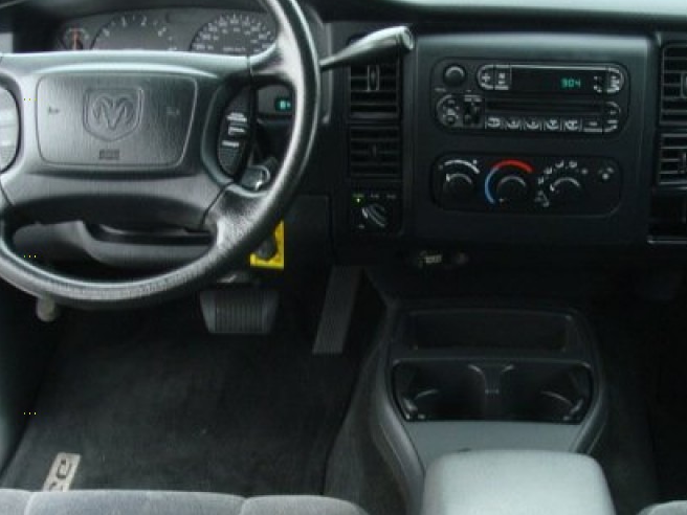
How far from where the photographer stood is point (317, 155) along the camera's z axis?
166 centimetres

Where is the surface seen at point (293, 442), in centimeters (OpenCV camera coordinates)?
(-10, 39, 222)

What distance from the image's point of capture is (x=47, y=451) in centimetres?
216

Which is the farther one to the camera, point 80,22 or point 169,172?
point 80,22

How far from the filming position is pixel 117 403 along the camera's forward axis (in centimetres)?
228

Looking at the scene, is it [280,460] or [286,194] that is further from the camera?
[280,460]

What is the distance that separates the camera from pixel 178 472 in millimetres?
2181

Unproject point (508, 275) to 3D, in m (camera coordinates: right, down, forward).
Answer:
(0.32, 0.04, 2.06)

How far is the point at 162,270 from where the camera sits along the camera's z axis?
5.82 ft

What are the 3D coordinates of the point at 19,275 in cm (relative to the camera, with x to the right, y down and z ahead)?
(-41, 2, 134)

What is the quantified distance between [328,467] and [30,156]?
1.01m

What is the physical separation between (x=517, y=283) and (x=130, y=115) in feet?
3.12

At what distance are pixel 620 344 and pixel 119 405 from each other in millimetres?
1073

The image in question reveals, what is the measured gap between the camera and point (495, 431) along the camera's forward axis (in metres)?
1.80

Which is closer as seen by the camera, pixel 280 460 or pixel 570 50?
pixel 570 50

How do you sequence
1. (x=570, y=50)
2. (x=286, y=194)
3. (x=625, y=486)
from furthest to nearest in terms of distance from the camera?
(x=625, y=486) → (x=570, y=50) → (x=286, y=194)

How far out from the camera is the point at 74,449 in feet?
7.19

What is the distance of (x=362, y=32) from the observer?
1.61m

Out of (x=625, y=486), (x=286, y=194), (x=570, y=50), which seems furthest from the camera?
(x=625, y=486)

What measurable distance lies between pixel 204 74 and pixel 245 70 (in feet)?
0.18

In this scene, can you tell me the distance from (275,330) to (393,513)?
1.77 feet

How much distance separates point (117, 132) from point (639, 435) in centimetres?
124

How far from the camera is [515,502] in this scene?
3.95 feet
